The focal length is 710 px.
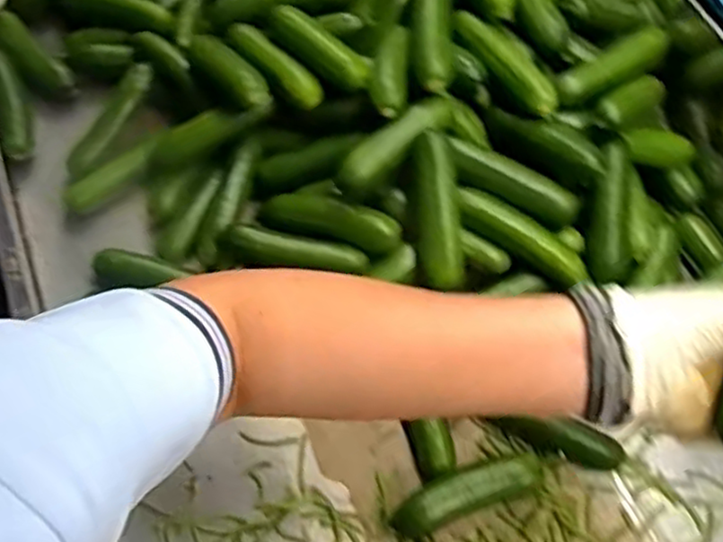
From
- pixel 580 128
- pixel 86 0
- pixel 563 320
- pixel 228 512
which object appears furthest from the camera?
pixel 86 0

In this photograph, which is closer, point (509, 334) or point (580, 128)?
point (509, 334)

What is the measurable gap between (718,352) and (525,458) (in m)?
0.211

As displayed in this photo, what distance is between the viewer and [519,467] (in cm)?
52.7

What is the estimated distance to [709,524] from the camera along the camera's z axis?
0.555m

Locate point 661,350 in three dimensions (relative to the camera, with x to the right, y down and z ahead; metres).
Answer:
(0.142, 0.038, 0.347)

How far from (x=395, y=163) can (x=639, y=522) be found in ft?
1.078

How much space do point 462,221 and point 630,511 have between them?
0.834ft

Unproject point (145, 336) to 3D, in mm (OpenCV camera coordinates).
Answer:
(-94, 28, 306)

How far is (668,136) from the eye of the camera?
1.929 ft

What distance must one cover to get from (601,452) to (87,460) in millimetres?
414

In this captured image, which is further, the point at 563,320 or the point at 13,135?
the point at 13,135

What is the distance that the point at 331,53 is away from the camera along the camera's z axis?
0.567m

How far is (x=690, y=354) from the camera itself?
349 millimetres

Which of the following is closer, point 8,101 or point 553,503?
point 553,503

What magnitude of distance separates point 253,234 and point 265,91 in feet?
0.390

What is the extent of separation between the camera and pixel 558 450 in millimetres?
553

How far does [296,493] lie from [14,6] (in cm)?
55.8

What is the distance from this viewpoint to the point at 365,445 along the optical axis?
1.832ft

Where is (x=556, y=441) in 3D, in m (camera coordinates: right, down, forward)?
(0.144, 0.127, 0.540)

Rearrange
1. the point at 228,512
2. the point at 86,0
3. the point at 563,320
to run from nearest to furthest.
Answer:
the point at 563,320 → the point at 228,512 → the point at 86,0

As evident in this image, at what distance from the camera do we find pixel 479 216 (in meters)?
0.551

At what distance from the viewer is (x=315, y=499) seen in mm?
535
